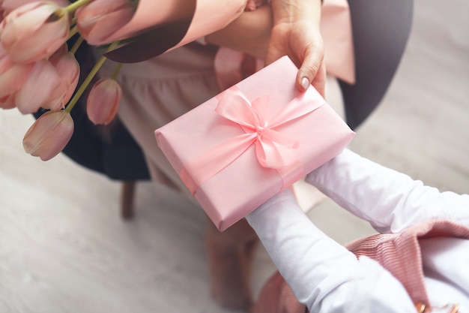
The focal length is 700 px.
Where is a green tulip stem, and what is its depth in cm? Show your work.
Location: (89, 79)
Endpoints: (66, 111), (115, 41)
Span in pixels = √((115 - 66)² + (111 - 41)²) = 85 px
Physical span ≈ 10.4 cm
Depth = focal length · physical span / span in pixels = 700 · 10.4 / 85 = 85.6 cm
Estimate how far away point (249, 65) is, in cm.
110.1
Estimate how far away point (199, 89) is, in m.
1.11
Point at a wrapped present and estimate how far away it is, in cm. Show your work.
Location: (252, 142)
Endpoints: (179, 175), (329, 106)
Span in pixels = √((329 - 179)² + (175 - 106)²) = 165 px
Physical span ≈ 20.7 cm
Depth = focal length · physical span / span in pixels = 700 · 20.7 / 165 = 87.8 cm
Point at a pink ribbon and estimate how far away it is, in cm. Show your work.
Location: (252, 135)
Endpoints: (179, 174), (320, 105)
Span in pixels = √((320 - 179)² + (174 - 105)²) = 157 px
Physical span ≈ 19.6 cm
Depth = focal length · physical span / span in pixels = 700 · 19.6 / 157 = 87.4 cm
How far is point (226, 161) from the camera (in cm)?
85.6
